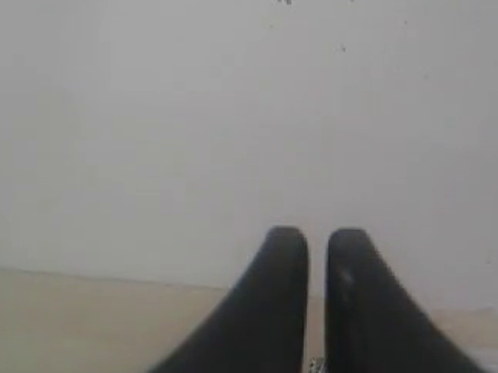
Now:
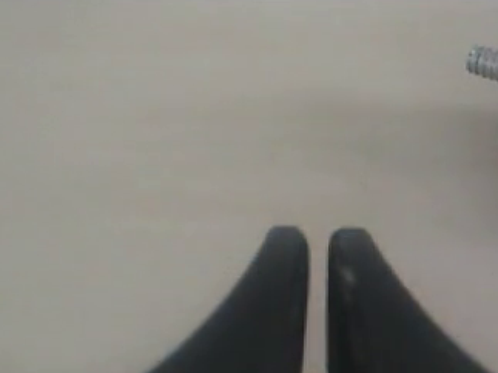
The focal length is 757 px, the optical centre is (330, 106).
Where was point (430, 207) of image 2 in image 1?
out of view
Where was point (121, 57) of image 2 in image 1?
out of view
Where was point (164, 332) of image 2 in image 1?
out of view
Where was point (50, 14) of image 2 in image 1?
out of view
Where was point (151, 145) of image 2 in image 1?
out of view
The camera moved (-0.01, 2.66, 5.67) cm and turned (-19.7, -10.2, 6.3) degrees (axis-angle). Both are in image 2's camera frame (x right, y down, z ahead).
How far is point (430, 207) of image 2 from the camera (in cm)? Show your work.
Same point in image 1: out of view, so can't triangulate
Depth by eye ≈ 53.9 cm
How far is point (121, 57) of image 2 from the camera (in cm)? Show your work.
Same point in image 1: out of view, so can't triangulate
Depth by eye ≈ 69.5 cm
